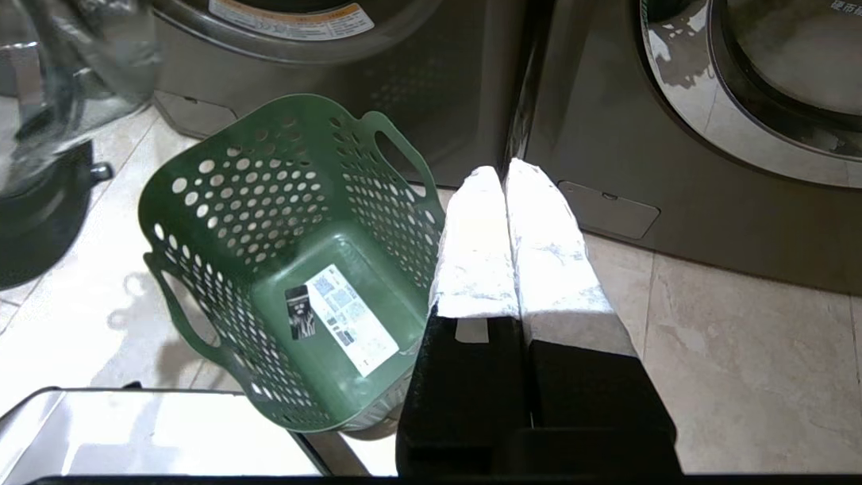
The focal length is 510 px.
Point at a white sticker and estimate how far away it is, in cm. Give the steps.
Location: (358, 332)
Edge pixels: (316, 275), (381, 363)
Apparent size = √((381 − 316)² + (363 − 275)²) = 109 px
True size ≈ 19.2 cm
Depth = focal length × true size ÷ apparent size = 510 × 19.2 ÷ 109 = 89.8 cm
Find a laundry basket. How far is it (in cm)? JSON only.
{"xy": [290, 229], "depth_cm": 86.1}
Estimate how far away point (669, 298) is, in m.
0.896
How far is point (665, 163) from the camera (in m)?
0.702
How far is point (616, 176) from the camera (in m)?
0.762
